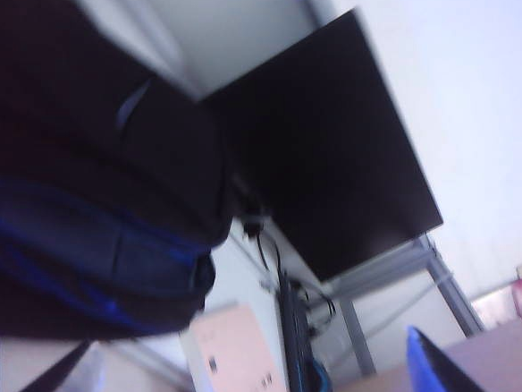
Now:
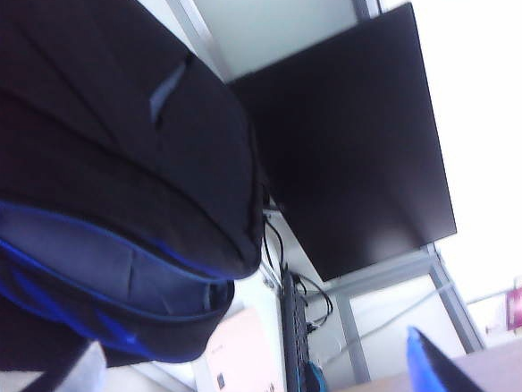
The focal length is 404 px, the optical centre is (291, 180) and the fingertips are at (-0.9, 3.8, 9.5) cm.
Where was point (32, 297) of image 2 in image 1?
[28, 271]
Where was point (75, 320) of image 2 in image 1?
[64, 290]
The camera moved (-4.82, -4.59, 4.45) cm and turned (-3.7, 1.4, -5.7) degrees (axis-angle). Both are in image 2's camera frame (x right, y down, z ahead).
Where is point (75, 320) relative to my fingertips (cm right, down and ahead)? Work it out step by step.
In image 1: (64, 290)
Lens distortion: small
With the camera's turn undone = (64, 290) rotated by (3.7, -1.4, 5.7) degrees = (45, 240)
Shift in y = 240 - 320 = -80 px
Pixels from centre = 240 - 180 = 60 px
Depth = (focal length * move down - pixels from centre * move ahead) / shift = (404 * (-4.59) - 60 * 4.45) / (-80) = (-1854.36 - 267) / (-80) = -2121.36 / (-80) = 26.5 cm
Right of the camera = (x - centre x) * depth / focal length = (75 - 291) * 26.5 / 404 = -14.2 cm
Down from the camera = (y - centre y) * depth / focal length = (320 - 180) * 26.5 / 404 = 9.2 cm
Offset = (right, down, depth) - fingertips = (-14.2, 9.2, 26.5) - (-0.9, 3.8, 9.5) = (-13.3, 5.4, 17.0) cm
Between the fingers? no
